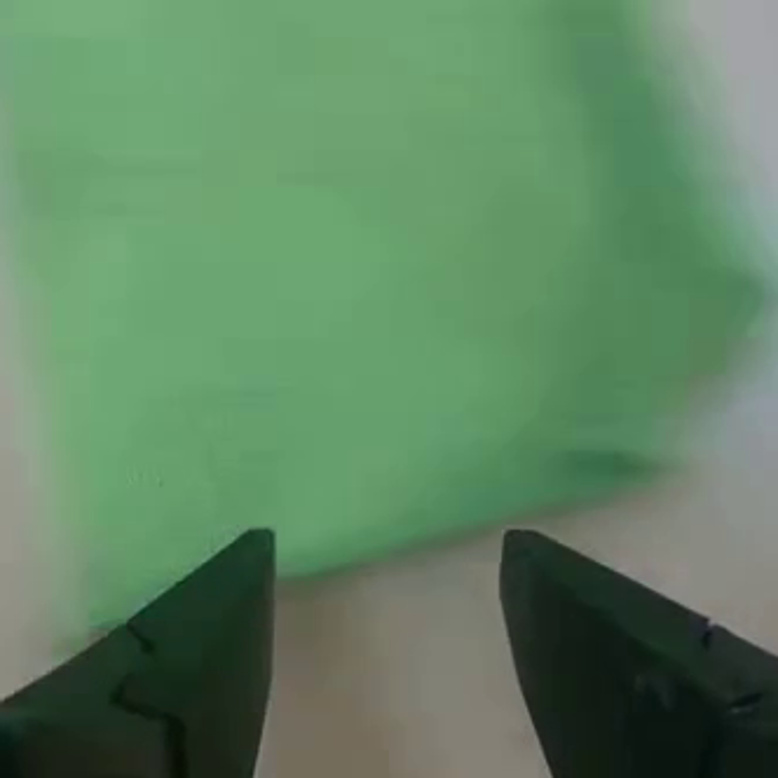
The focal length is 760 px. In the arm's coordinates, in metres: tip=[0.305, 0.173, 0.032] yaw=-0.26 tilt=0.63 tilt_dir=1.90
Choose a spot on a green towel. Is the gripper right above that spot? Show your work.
Green towel: at (390, 270)
Where the gripper would land: (452, 551)
Offset right in the picture ~ -0.012 m
Offset up in the picture ~ 0.059 m
Picture right, in the arm's axes = (cos(yaw), sin(yaw)) = (cos(-0.26), sin(-0.26)) = (0.966, -0.257)
Picture up, in the arm's axes = (-sin(yaw), cos(yaw)) = (0.257, 0.966)
Move = offset right * picture right + offset up * picture up = -0.012 * (0.966, -0.257) + 0.059 * (0.257, 0.966) = (0.004, 0.060) m
Target = tip + move = (0.305, 0.173) + (0.004, 0.060) = (0.309, 0.233) m
Length of the move = sqrt(0.004**2 + 0.060**2) = 0.060 m
Lined up (within 0.02 m)? 0.060 >= 0.02, so no
